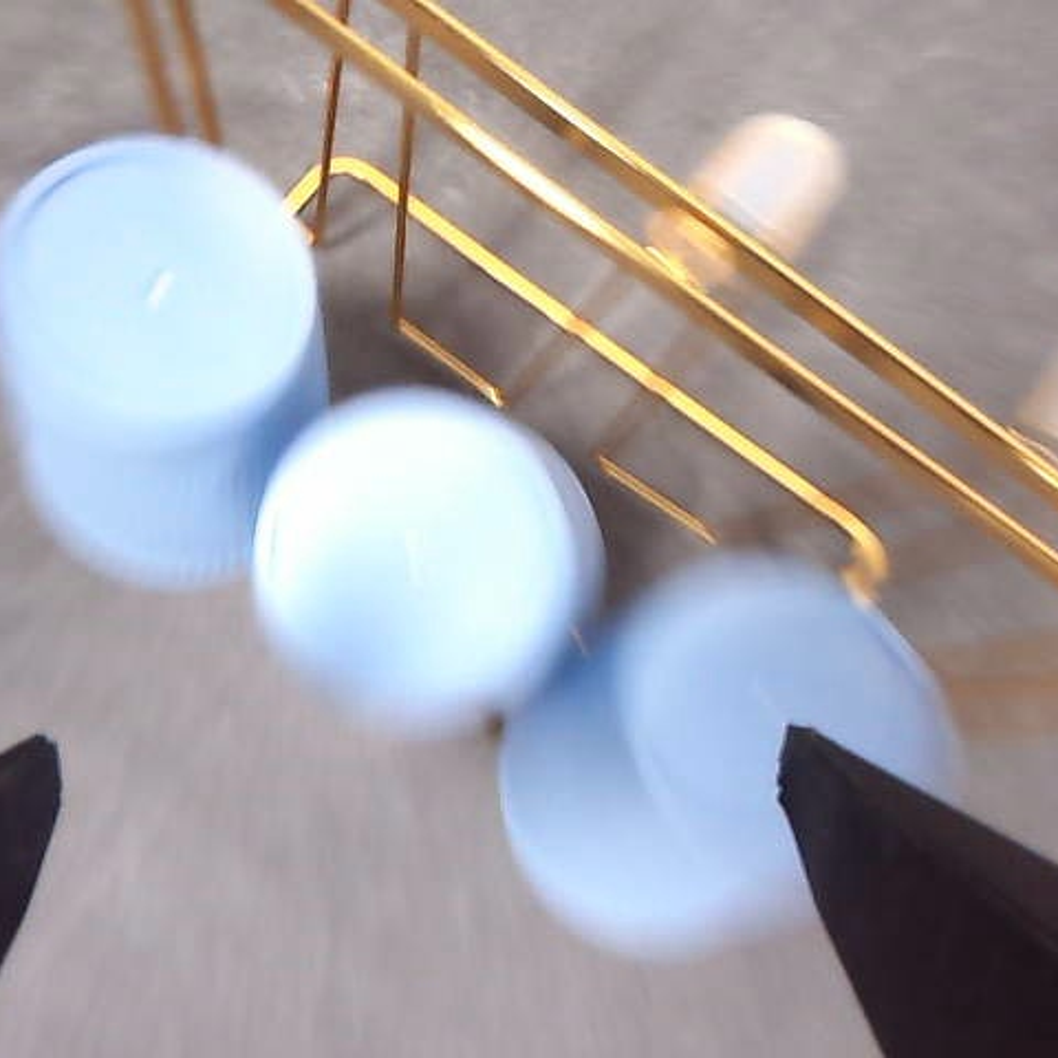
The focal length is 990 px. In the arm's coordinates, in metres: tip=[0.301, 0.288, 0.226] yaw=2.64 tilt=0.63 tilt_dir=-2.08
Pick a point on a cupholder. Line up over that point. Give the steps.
Cupholder: pixel (624, 245)
Spot straight below the gripper: (416, 778)
Gap right in the image ≈ 0.030 m
Gap up in the image ≈ 0.080 m
Image right, in the arm's axes = (cos(yaw), sin(yaw)) = (cos(2.64), sin(2.64)) = (-0.877, 0.481)
Image up, in the arm's axes = (-sin(yaw), cos(yaw)) = (-0.481, -0.877)
Move = gap right × image right + gap up × image up = 0.030 × (-0.877, 0.481) + 0.080 × (-0.481, -0.877) = (-0.065, -0.056) m
Target = tip + move = (0.301, 0.288) + (-0.065, -0.056) = (0.236, 0.232) m
Distance to move = √((-0.065)² + (-0.056)²) = 0.086 m
Lined up already (within 0.02 m)? 0.086 ≥ 0.02, so no
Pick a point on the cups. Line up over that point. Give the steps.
Cups: pixel (419, 549)
Spot straight below the gripper: (416, 778)
Gap right in the image ≈ -0.001 m
Gap up in the image ≈ 0.037 m
Image right, in the arm's axes = (cos(yaw), sin(yaw)) = (cos(2.64), sin(2.64)) = (-0.877, 0.481)
Image up, in the arm's axes = (-sin(yaw), cos(yaw)) = (-0.481, -0.877)
Move = gap right × image right + gap up × image up = -0.001 × (-0.877, 0.481) + 0.037 × (-0.481, -0.877) = (-0.017, -0.033) m
Target = tip + move = (0.301, 0.288) + (-0.017, -0.033) = (0.284, 0.255) m
Distance to move = √((-0.017)² + (-0.033)²) = 0.037 m
Lined up already (within 0.02 m)? 0.037 ≥ 0.02, so no
